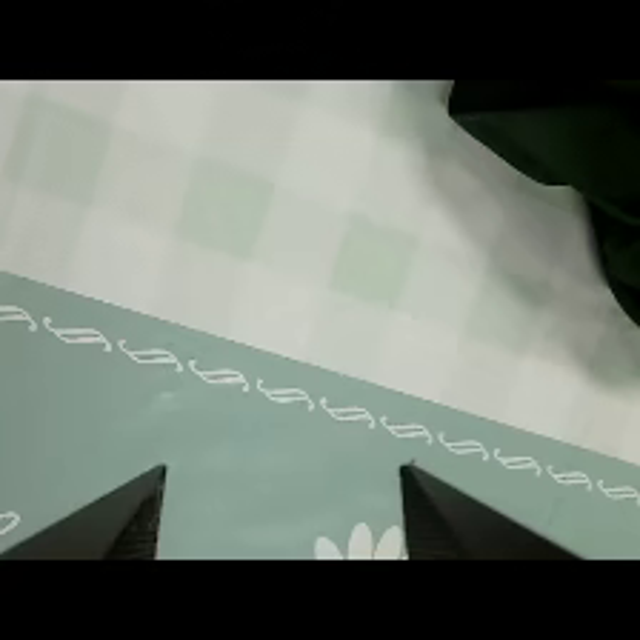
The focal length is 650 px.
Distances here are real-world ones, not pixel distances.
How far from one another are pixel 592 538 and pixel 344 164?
0.872 ft

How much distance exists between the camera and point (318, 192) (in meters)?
0.327

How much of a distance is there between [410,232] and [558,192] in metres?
0.087

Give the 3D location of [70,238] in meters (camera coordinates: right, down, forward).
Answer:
(-0.098, -0.055, 0.308)

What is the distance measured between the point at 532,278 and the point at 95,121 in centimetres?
24.0

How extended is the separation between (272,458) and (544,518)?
6.62 inches

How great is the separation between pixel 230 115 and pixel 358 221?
82 millimetres

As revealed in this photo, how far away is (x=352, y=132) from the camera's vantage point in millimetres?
325

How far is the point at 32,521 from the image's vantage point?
0.322m

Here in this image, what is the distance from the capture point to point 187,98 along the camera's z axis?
0.306 m

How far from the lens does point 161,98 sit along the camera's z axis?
11.97 inches

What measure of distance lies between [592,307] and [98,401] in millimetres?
275

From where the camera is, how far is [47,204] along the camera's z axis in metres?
0.303

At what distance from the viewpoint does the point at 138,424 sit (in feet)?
1.079

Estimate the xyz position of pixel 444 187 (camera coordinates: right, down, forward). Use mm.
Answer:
(86, -88, 340)

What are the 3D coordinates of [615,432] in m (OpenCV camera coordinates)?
(0.198, 0.045, 0.386)

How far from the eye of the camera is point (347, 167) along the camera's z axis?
32.7 centimetres

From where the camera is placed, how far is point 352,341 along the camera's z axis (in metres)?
0.343
